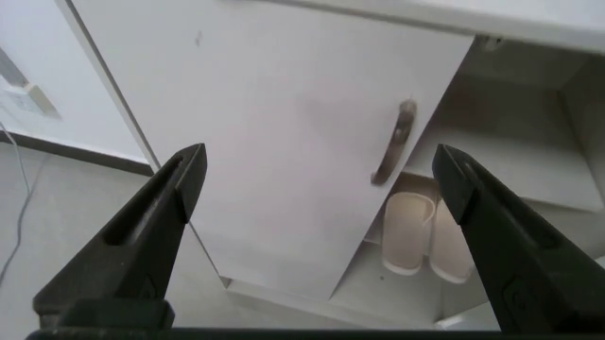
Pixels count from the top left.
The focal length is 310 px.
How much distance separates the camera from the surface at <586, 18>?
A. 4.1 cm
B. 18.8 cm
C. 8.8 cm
B.
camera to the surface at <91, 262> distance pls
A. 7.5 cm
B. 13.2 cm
A.
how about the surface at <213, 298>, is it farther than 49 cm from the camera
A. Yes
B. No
A.
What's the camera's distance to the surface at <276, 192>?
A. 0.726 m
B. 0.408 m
B.
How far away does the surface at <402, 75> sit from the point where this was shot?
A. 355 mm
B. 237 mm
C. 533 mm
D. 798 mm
B.
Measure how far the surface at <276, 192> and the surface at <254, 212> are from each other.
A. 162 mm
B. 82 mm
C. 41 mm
B.
